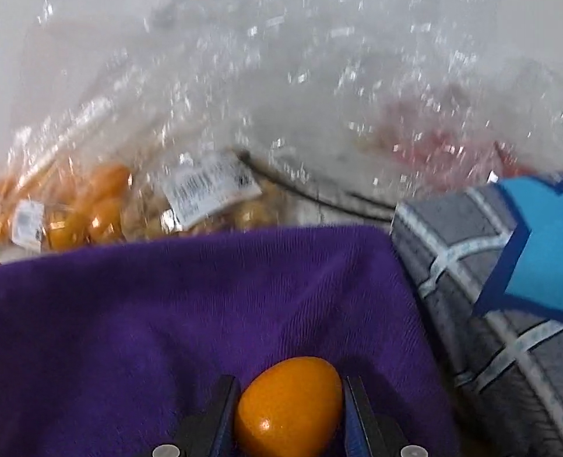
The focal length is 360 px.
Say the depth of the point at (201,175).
8.5 inches

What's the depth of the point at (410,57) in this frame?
9.3 inches

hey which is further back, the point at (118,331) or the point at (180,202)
the point at (180,202)

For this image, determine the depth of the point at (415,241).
5.4 inches

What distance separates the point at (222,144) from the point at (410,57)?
6.0 inches

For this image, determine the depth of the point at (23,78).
10.4 inches

